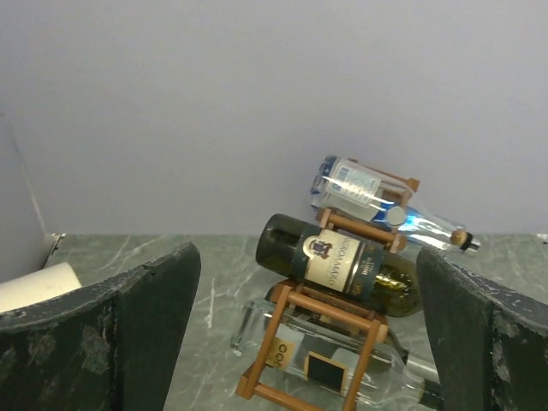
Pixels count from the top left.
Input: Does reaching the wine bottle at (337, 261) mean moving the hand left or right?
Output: Right
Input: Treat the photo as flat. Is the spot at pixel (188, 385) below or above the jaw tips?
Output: Below
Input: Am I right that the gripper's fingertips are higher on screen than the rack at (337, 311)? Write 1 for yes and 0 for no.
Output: 1
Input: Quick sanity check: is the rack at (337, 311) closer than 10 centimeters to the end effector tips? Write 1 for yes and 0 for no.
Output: 0
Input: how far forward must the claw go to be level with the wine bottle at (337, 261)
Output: 14.6 centimeters
